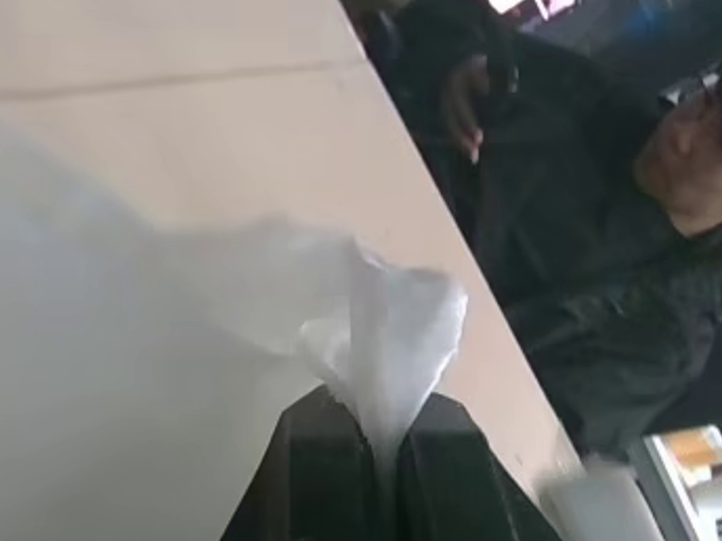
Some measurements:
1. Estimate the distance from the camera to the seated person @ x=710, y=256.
~102.7 cm
